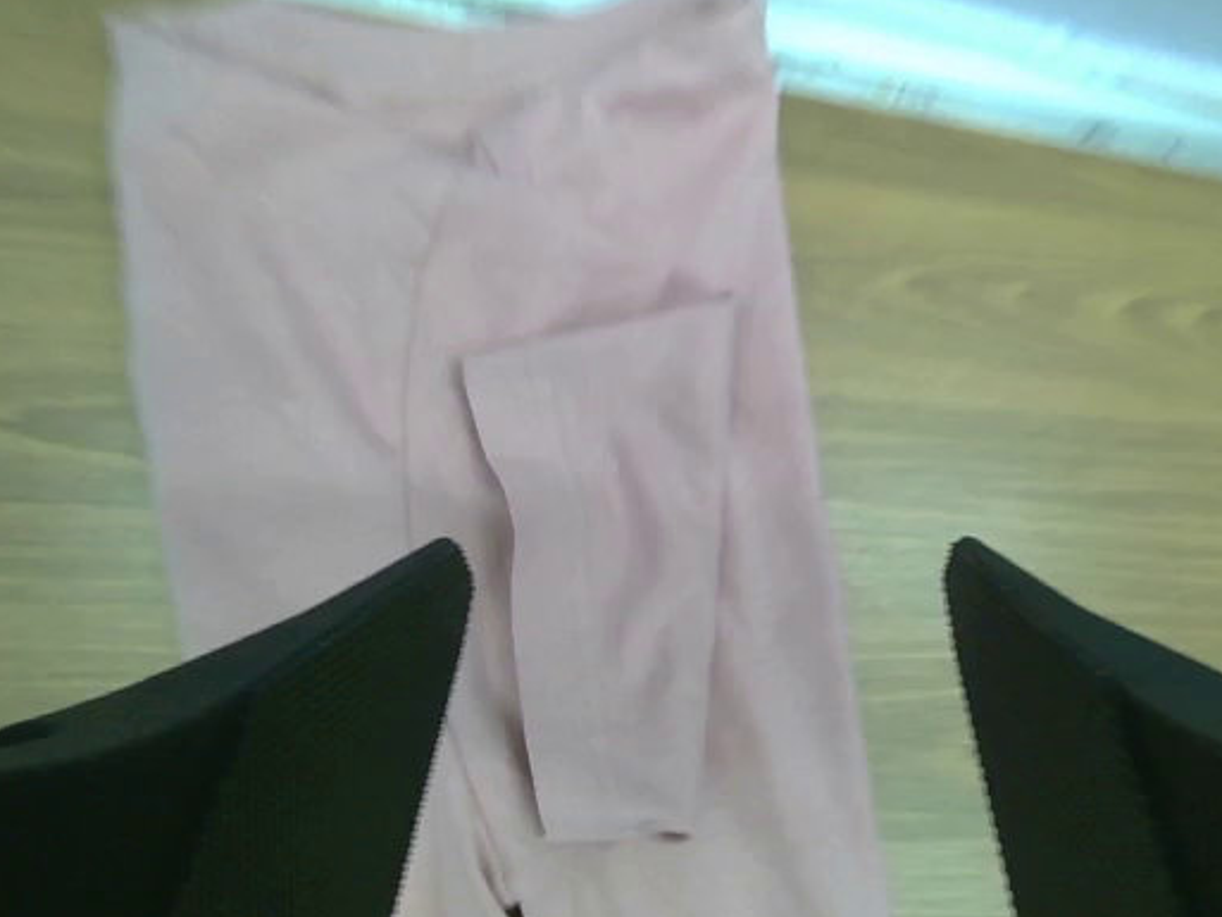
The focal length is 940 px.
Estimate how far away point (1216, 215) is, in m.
0.378
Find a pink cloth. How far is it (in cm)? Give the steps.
Position in the image: (460, 279)
Edges: (170, 558), (816, 467)
Span in the image = √((816 - 170)² + (558 - 467)²) = 652 px
True span ≈ 20.8 cm
Depth = focal length · true span / span in the image = 940 · 20.8 / 652 = 30.0 cm
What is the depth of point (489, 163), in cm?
30.9
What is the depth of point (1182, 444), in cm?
36.8
